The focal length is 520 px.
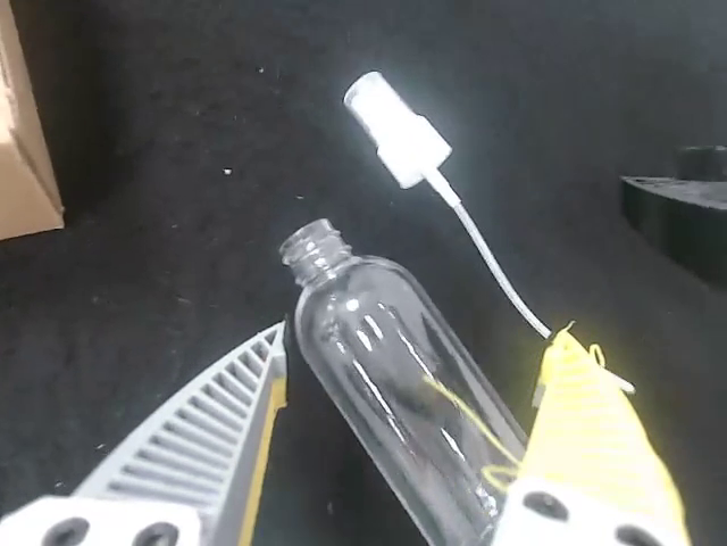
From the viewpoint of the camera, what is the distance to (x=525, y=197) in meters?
0.223

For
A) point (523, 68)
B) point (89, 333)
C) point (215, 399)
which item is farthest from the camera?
point (523, 68)

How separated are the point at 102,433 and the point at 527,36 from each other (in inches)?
9.95

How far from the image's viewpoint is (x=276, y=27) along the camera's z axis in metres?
0.220

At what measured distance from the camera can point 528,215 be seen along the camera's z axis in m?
0.220

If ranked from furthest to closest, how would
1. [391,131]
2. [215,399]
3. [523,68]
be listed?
[523,68]
[391,131]
[215,399]

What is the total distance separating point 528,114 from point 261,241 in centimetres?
14.2

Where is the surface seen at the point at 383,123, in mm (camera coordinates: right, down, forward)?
(13, -54, 197)

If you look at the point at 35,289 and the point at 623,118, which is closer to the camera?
the point at 35,289

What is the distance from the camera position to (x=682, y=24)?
0.298m

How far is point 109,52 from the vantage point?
0.195m

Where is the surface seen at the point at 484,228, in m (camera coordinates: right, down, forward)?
(0.055, -0.015, 0.212)

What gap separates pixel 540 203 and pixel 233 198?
0.130m

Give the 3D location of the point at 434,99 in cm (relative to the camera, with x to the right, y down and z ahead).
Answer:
(3.7, -7.3, 22.9)

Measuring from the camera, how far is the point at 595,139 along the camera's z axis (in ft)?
0.808

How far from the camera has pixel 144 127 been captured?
188mm

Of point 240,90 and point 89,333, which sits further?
point 240,90

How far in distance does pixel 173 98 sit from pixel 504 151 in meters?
0.139

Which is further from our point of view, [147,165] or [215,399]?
[147,165]

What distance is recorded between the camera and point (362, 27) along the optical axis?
23.2cm

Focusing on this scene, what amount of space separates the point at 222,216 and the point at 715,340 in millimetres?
213

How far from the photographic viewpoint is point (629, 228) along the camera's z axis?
23.3cm

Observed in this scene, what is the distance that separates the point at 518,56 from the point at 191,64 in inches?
6.05
